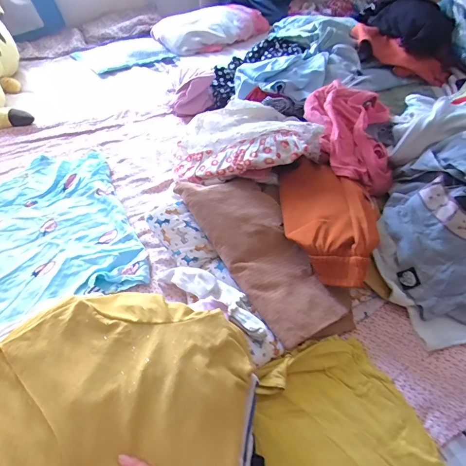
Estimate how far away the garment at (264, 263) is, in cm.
58.1
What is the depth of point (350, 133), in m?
0.640
